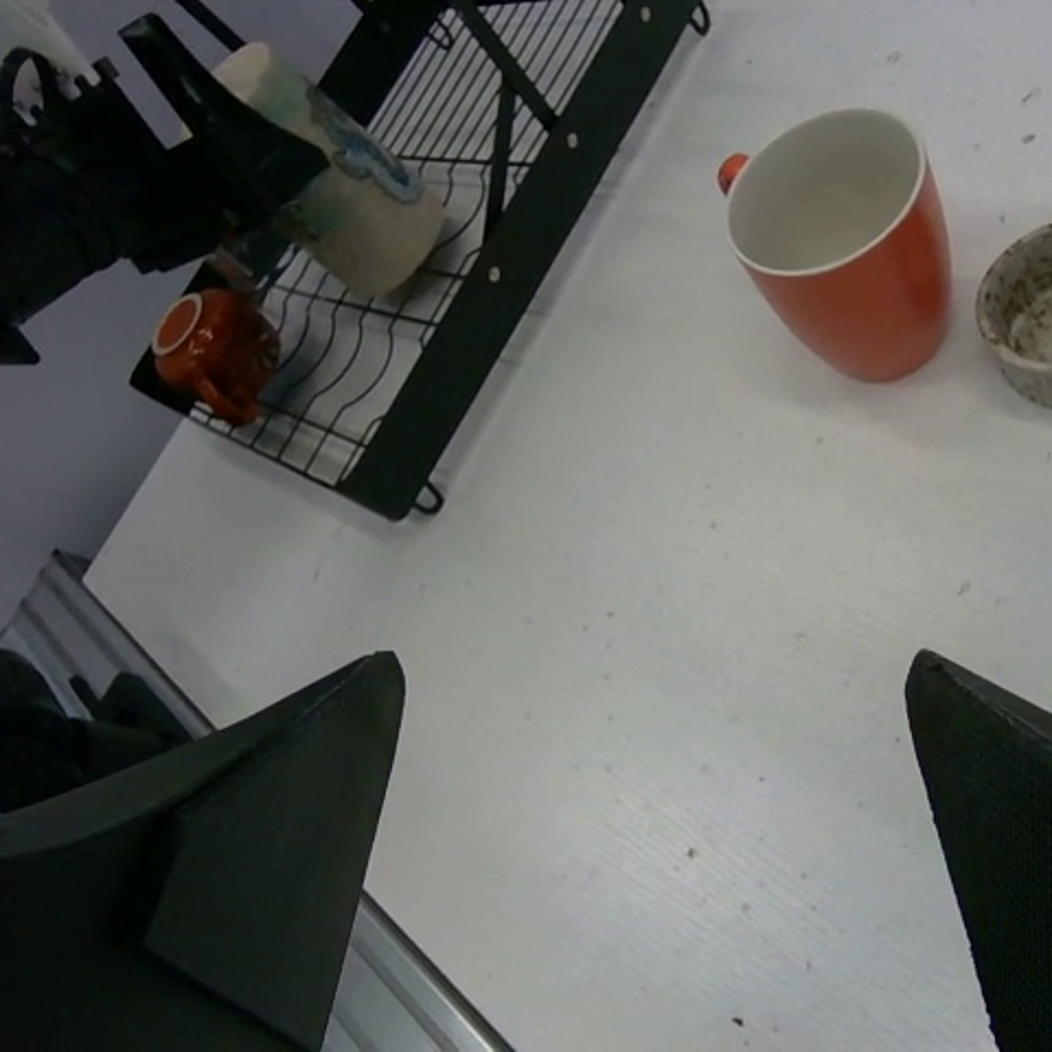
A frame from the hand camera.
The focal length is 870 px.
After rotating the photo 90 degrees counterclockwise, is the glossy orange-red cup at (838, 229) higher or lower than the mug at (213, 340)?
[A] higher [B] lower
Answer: [A]
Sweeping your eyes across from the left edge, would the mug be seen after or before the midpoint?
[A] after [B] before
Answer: [B]
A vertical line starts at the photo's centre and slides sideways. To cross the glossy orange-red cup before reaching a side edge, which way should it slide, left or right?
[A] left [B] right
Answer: [B]
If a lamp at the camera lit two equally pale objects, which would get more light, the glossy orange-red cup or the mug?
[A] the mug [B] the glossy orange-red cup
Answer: [B]
